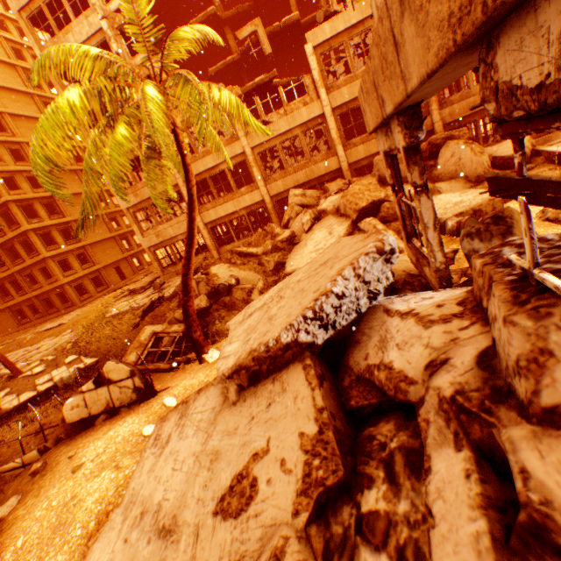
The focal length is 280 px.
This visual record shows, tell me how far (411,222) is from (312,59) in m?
14.2

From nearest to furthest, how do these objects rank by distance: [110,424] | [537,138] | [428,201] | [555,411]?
[555,411] < [428,201] < [110,424] < [537,138]

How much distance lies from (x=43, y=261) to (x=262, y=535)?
3778 cm

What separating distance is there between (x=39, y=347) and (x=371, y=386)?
84.6 feet

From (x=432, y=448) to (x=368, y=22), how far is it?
1850 centimetres

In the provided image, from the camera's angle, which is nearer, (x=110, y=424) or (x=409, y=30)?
(x=409, y=30)

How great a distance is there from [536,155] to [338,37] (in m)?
10.7

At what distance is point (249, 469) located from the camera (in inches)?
102

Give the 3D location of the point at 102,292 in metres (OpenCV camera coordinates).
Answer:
(-21.59, 1.44, 34.12)

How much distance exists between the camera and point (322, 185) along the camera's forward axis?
24094 mm

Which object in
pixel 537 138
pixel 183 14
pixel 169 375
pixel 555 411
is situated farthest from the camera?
pixel 183 14

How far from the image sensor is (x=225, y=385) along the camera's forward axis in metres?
3.44

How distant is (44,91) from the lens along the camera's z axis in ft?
115

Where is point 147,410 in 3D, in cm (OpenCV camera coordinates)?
(-276, 271, 583)

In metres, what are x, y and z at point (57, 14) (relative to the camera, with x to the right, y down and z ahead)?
(-14.23, -16.97, 17.89)

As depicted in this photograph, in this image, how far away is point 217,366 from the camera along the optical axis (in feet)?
12.3

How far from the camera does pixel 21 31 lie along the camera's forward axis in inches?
1399

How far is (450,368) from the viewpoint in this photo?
6.75 ft

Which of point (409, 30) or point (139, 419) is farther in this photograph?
point (139, 419)

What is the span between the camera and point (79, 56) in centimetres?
600

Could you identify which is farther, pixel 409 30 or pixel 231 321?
pixel 231 321

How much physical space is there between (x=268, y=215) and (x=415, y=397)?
55.5 ft

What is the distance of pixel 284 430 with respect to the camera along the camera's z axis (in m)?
2.64
